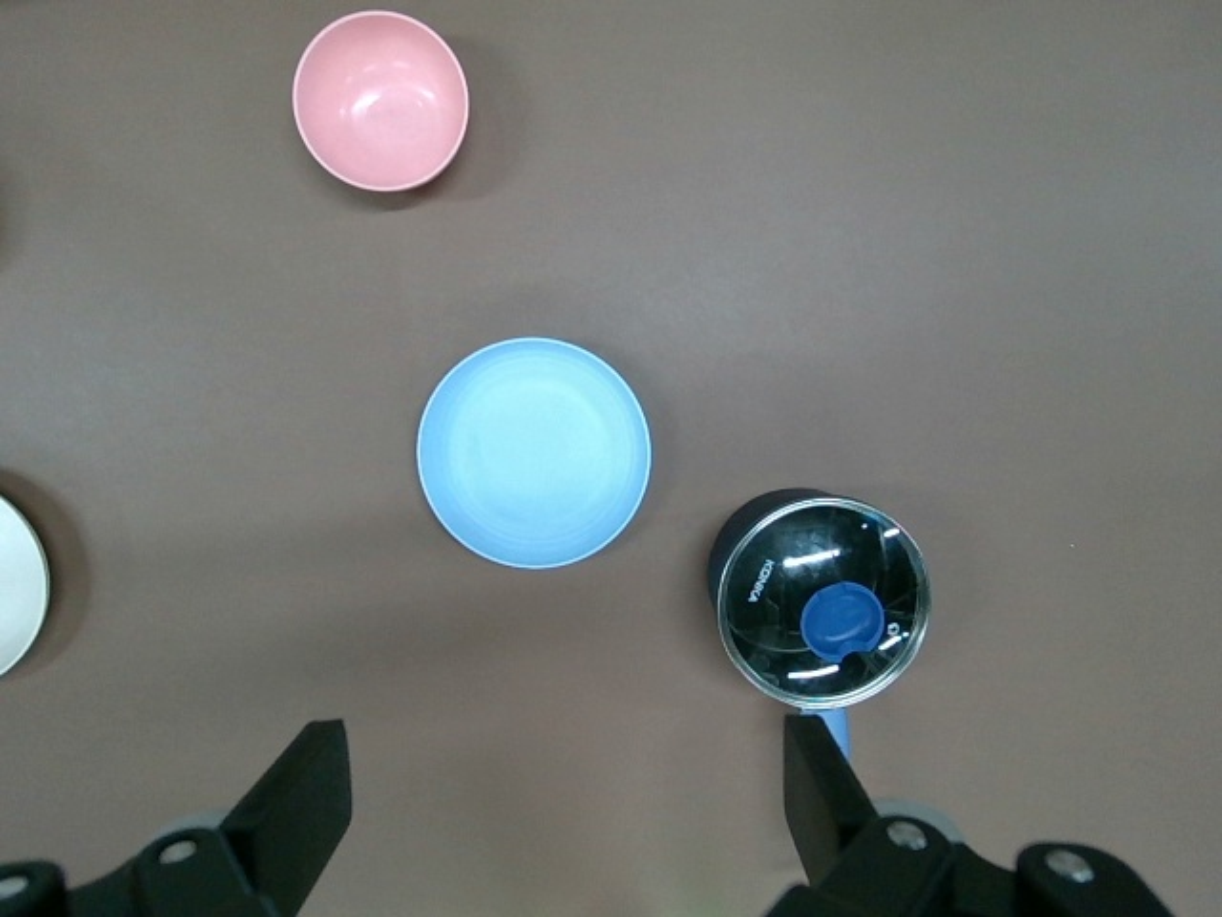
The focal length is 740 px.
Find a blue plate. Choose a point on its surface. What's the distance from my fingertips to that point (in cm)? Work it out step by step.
Where the fingertips would meet: pixel (567, 730), depth: about 16.4 cm
Blue plate: pixel (531, 447), depth: about 63.6 cm
Ahead = object depth - fingertip depth = 63.6 - 16.4 = 47.2 cm
Right of the fingertips: about -6.1 cm
Down from the fingertips: about -7.1 cm
Distance = sqrt(ahead^2 + right^2 + down^2) = sqrt(47.2^2 + (-6.1)^2 + (-7.1)^2) = 48.1 cm
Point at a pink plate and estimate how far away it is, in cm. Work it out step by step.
Pixel: (379, 85)
Opposite edges: (293, 101), (468, 101)
Apparent size = 468 - 293 = 175 px
Real size: about 13.7 cm
Depth = focal length * real size / apparent size = 740 * 13.7 / 175 = 57.9 cm
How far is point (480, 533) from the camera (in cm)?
63.5
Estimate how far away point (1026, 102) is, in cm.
62.1
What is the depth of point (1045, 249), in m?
0.634
